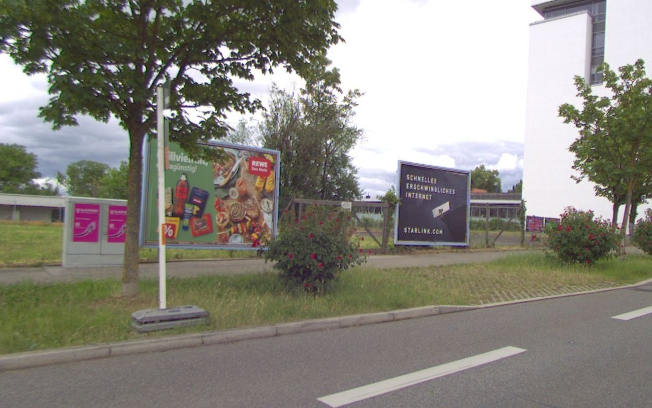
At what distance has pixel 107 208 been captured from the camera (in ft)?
127

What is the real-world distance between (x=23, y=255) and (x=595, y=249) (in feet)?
49.0

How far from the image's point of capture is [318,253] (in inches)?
370

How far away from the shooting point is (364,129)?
49.4 meters

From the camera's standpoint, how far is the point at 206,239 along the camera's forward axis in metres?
14.5

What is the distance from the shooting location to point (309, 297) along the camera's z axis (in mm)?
8909

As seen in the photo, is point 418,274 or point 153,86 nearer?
point 153,86

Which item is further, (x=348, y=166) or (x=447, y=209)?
(x=348, y=166)

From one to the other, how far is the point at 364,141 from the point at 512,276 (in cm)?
3758

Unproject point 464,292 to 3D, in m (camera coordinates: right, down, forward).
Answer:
(2.62, 1.61, 9.87)

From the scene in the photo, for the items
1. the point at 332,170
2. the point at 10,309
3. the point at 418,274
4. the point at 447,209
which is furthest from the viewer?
the point at 332,170

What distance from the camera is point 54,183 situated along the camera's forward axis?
12619 mm

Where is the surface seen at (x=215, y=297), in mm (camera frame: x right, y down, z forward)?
(-1759, 1437, 8539)

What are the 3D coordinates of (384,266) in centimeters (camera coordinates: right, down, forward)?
(152, 155, 1360)

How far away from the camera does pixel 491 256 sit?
701 inches

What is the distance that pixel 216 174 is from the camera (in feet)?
48.1

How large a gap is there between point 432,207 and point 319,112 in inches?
1184

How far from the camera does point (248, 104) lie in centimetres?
984

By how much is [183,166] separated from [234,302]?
708cm

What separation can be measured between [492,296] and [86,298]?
22.7 feet

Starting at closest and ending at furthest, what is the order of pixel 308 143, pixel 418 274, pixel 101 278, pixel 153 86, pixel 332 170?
pixel 153 86 → pixel 101 278 → pixel 418 274 → pixel 308 143 → pixel 332 170

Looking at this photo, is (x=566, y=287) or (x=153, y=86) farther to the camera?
(x=566, y=287)

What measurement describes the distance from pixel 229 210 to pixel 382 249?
18.4ft
